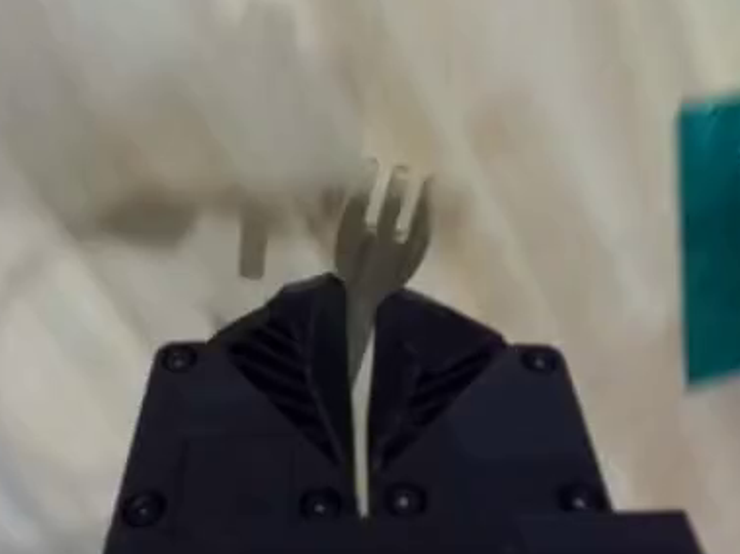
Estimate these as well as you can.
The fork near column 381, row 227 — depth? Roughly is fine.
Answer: Approx. 0.36 meters.
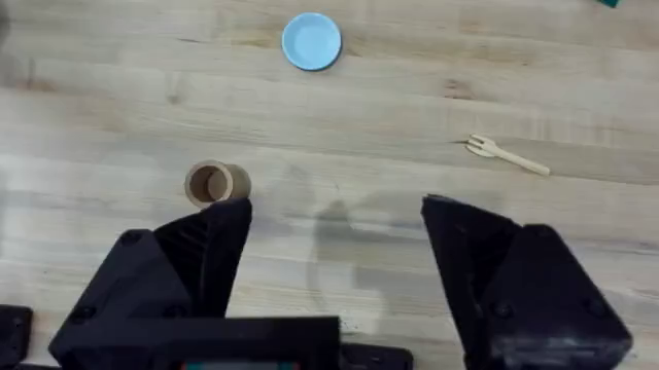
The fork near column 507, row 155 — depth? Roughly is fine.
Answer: Approx. 0.50 meters.
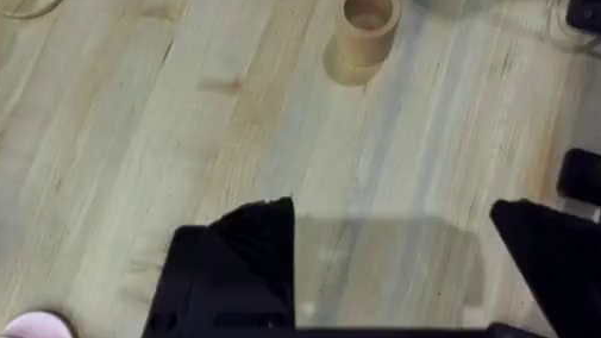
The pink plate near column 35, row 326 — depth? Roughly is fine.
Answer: Approx. 0.40 meters.
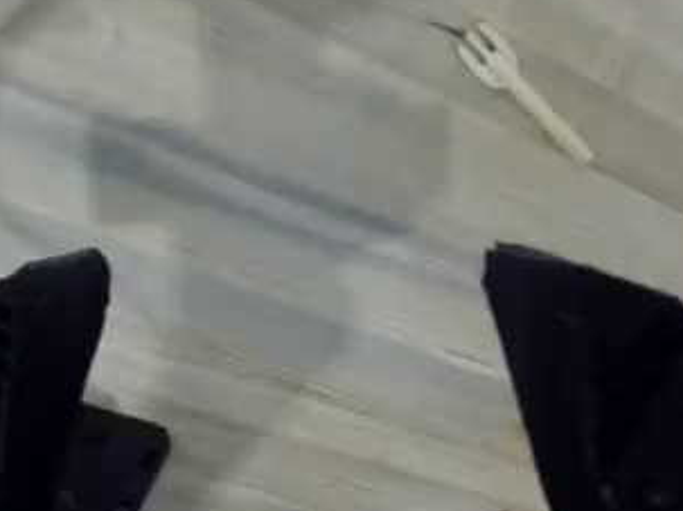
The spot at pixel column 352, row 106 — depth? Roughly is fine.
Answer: Approx. 0.45 meters.
